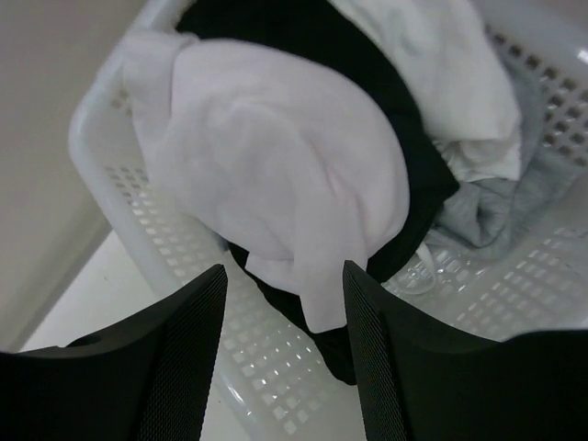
<question>Where should a robot be, left or right of the small grey cloth at x=482, y=220, to push it away from the side edge of the picture it's nearest?</question>
<answer>Right.</answer>
<question>Is the small grey cloth at x=482, y=220 closer to the image's right edge than to its left edge?</question>
<answer>Yes.</answer>
